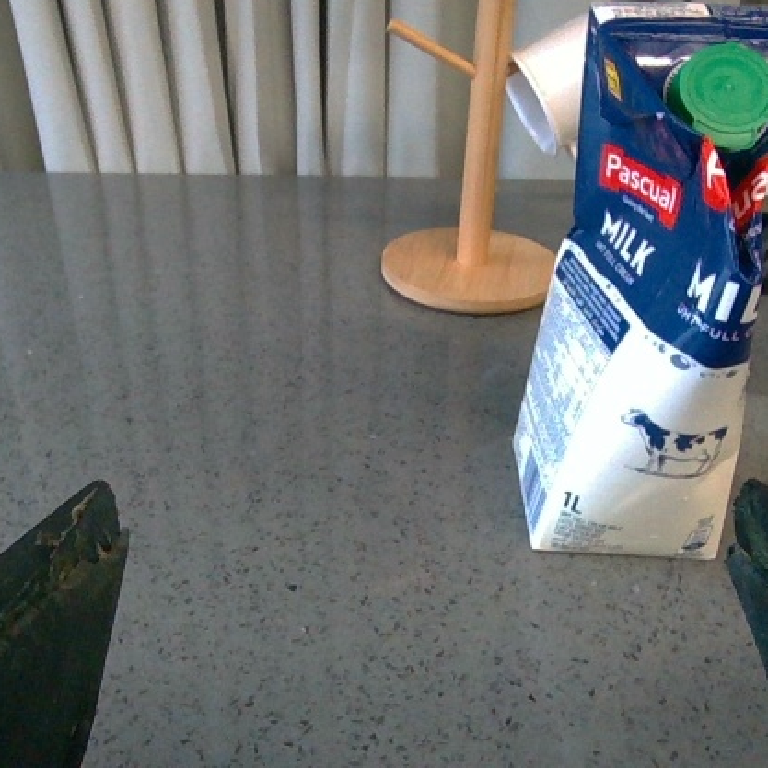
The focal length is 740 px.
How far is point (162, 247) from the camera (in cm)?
56.5
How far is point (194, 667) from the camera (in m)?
0.249
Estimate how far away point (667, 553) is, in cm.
28.7
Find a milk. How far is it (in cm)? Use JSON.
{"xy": [671, 279], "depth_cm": 22.6}
